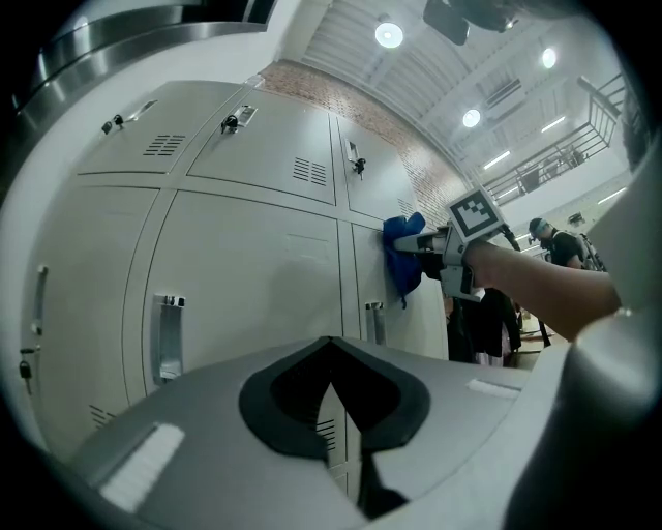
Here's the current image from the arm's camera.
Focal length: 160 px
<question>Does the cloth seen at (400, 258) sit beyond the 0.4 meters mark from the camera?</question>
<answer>No.</answer>
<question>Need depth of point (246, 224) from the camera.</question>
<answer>0.199 meters.</answer>
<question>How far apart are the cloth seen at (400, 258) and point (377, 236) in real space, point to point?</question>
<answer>0.065 meters.</answer>
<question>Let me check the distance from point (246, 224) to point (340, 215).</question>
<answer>0.162 meters.</answer>
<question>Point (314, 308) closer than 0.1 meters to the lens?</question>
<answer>No.</answer>
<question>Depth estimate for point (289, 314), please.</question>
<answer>0.192 meters.</answer>
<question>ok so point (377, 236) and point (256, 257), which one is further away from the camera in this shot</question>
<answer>Point (377, 236).</answer>
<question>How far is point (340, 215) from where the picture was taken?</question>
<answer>0.282 meters.</answer>
